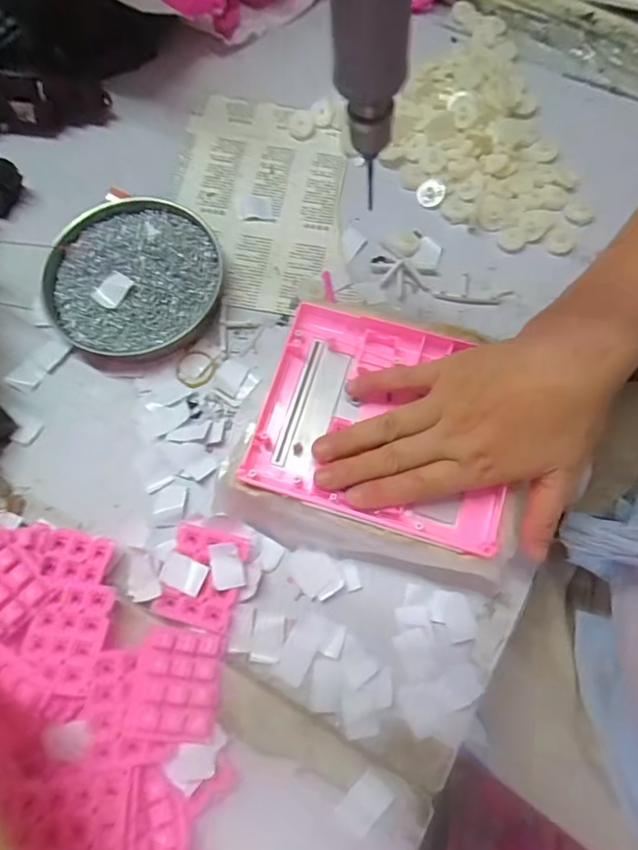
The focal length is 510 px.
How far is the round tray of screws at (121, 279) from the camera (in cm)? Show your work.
Edges: (41, 279), (223, 279)
Real span ≈ 14.3 cm
Span in pixels = 223 − 41 = 182 px
Distance from the camera = focal length × real span / span in pixels = 510 × 14.3 / 182 = 40.1 cm
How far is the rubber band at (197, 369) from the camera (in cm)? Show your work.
Edges: (208, 354), (182, 383)
Real span ≈ 3.0 cm
Span in pixels = √((208 − 182)² + (383 − 354)²) = 39 px
Distance from the camera = focal length × real span / span in pixels = 510 × 3.0 / 39 = 39.2 cm
